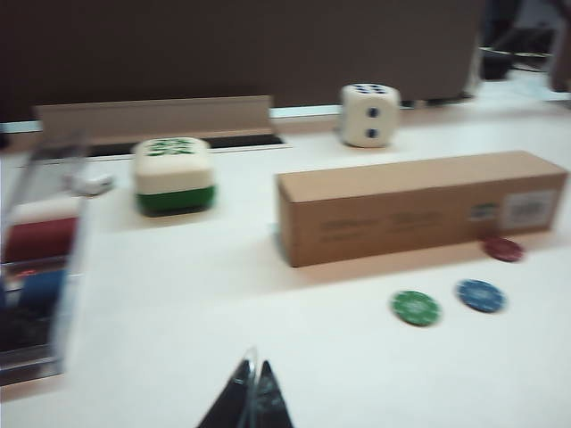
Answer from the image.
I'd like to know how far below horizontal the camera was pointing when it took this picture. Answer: 30°
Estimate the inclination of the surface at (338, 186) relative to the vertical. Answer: 90°
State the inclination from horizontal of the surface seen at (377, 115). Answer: 86°
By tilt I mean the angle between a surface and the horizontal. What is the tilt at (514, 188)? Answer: 86°
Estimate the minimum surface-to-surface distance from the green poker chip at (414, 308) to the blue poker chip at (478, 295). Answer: 2.5 centimetres
